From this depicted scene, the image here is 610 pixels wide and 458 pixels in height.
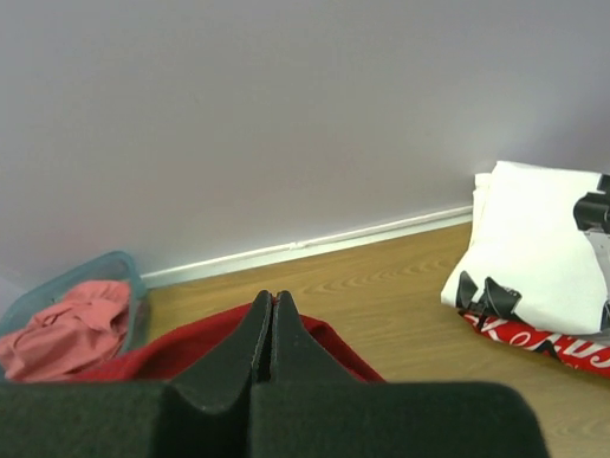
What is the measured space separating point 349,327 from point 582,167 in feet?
1.278

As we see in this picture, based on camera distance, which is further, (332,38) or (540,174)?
(540,174)

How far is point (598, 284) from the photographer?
0.492 meters

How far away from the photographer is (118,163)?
0.655 metres

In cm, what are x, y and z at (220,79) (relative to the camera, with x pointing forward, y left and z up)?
(53.2, 9.7, 17.1)

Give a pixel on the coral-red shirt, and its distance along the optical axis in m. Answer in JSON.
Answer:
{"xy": [71, 326], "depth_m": 0.825}

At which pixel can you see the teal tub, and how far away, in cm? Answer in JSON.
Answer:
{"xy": [41, 296], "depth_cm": 92.8}

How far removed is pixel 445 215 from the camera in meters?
0.715

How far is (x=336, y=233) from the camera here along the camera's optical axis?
77.9 centimetres

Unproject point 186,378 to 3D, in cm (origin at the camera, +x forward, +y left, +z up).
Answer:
(8.1, 2.1, -2.6)

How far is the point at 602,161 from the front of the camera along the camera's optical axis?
2.063ft

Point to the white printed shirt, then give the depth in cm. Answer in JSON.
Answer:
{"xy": [562, 243], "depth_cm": 53.2}

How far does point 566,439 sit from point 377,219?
38.5 centimetres

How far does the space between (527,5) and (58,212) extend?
2.357ft

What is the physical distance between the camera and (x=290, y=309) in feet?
0.415

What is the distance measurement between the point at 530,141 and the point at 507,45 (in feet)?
0.516

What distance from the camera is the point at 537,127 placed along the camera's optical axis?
1.907 ft

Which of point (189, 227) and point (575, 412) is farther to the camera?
point (189, 227)

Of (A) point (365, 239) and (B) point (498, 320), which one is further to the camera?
(A) point (365, 239)

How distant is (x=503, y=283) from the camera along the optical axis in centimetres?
53.8
